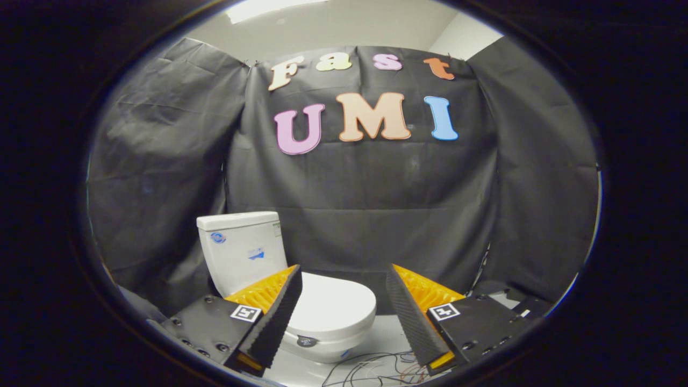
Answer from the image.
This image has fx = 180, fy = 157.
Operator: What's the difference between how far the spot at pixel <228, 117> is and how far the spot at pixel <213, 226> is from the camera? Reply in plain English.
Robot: From the camera, the spot at pixel <228, 117> is more distant than the spot at pixel <213, 226> by 11.5 inches.
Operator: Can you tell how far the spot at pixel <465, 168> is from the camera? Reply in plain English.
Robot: The spot at pixel <465, 168> has a depth from the camera of 29.3 inches.
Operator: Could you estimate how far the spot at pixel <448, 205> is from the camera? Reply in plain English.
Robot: By my estimate, the spot at pixel <448, 205> is 31.0 inches from the camera.
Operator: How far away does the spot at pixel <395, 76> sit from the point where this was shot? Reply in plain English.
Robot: The distance between the lens and the spot at pixel <395, 76> is 28.4 inches.
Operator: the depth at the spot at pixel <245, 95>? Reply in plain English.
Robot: Along the camera's viewing axis, the spot at pixel <245, 95> is 32.1 inches out.
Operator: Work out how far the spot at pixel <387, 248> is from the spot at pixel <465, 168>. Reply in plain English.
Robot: The distance from the spot at pixel <387, 248> to the spot at pixel <465, 168> is 24.3 inches.
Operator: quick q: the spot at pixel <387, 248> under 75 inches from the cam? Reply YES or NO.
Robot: YES.
